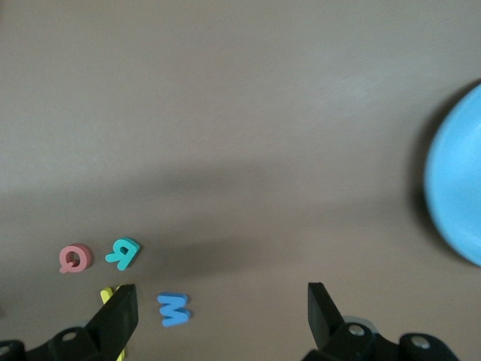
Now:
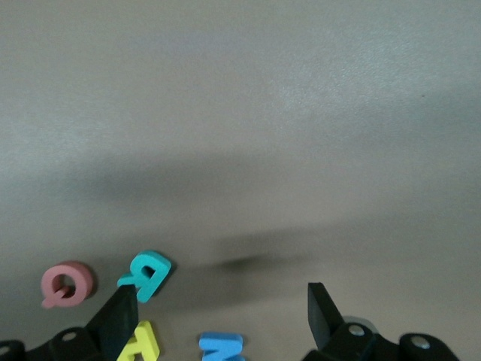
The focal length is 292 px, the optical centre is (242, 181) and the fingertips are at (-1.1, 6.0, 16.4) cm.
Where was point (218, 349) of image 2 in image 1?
[170, 302]
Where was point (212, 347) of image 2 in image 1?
[166, 301]
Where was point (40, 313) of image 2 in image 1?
[58, 276]
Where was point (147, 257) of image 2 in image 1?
[123, 241]
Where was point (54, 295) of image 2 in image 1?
[67, 264]
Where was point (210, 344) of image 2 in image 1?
[165, 299]
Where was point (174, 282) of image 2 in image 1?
[143, 257]
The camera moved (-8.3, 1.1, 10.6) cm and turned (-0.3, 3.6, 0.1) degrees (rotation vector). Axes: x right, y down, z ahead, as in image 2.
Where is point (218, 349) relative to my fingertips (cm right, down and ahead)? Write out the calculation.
In image 1: (170, 302)
Lens distortion: small
Corrected for the turn = (170, 302) rotated by (0.3, -3.6, -0.1) degrees = (151, 302)
Disparity in x = 151 - 218 = -67 px
Pixels from centre = 151 - 242 = -91 px
Depth = (focal length * move right - pixels from centre * move ahead) / disparity = (292 * (-8.3) - (-91) * 10.6) / (-67) = (-2423.6 - (-964.6)) / (-67) = -1459 / (-67) = 21.8 cm
Right of the camera = (x - centre x) * depth / focal length = (218 - 242) * 21.8 / 292 = -1.8 cm
Down from the camera = (y - centre y) * depth / focal length = (349 - 181) * 21.8 / 292 = 12.5 cm
From the fingertips = (right, down, depth) - fingertips = (-1.8, 12.5, 21.8) - (-1.1, 6.0, 16.4) = (-0.7, 6.5, 5.4) cm
Would closing now pinch that exact spot? no
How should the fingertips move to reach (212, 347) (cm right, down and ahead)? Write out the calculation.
In image 1: (166, 301)
Lens distortion: small
Corrected for the turn = (166, 301) rotated by (0.3, -3.6, -0.1) degrees = (146, 302)
Disparity in x = 146 - 212 = -66 px
Pixels from centre = 146 - 242 = -96 px
Depth = (focal length * move right - pixels from centre * move ahead) / disparity = (292 * (-8.3) - (-96) * 10.6) / (-66) = (-2423.6 - (-1017.6)) / (-66) = -1406 / (-66) = 21.3 cm
Right of the camera ≈ -2.2 cm
Down from the camera ≈ 12.3 cm
From the fingertips = (right, down, depth) - fingertips = (-2.2, 12.3, 21.3) - (-1.1, 6.0, 16.4) = (-1.1, 6.3, 4.9) cm
Would closing now pinch that exact spot? no
